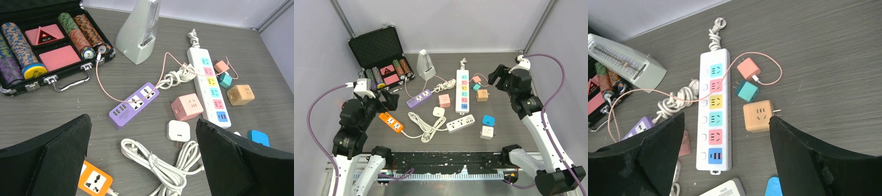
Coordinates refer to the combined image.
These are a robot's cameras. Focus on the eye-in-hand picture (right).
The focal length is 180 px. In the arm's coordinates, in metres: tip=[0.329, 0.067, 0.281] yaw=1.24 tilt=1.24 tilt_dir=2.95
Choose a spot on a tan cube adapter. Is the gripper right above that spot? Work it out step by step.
Tan cube adapter: at (758, 116)
Where the gripper would land: (774, 144)
Offset right in the image ≈ -0.020 m
Offset up in the image ≈ 0.049 m
Image right, in the arm's axes = (cos(yaw), sin(yaw)) = (cos(1.24), sin(1.24)) = (0.325, 0.946)
Image up, in the arm's axes = (-sin(yaw), cos(yaw)) = (-0.946, 0.325)
Move = offset right × image right + offset up × image up = -0.020 × (0.325, 0.946) + 0.049 × (-0.946, 0.325) = (-0.053, -0.003) m
Target = tip + move = (0.329, 0.067) + (-0.053, -0.003) = (0.276, 0.064) m
Distance to move = √((-0.053)² + (-0.003)²) = 0.053 m
Lined up (within 0.02 m)? 0.053 ≥ 0.02, so no
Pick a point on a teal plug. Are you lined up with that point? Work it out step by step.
Teal plug: at (746, 91)
Where the gripper would land: (774, 144)
Offset right in the image ≈ -0.052 m
Offset up in the image ≈ 0.118 m
Image right, in the arm's axes = (cos(yaw), sin(yaw)) = (cos(1.24), sin(1.24)) = (0.325, 0.946)
Image up, in the arm's axes = (-sin(yaw), cos(yaw)) = (-0.946, 0.325)
Move = offset right × image right + offset up × image up = -0.052 × (0.325, 0.946) + 0.118 × (-0.946, 0.325) = (-0.129, -0.011) m
Target = tip + move = (0.329, 0.067) + (-0.129, -0.011) = (0.200, 0.056) m
Distance to move = √((-0.129)² + (-0.011)²) = 0.129 m
Lined up (within 0.02 m)? 0.129 ≥ 0.02, so no
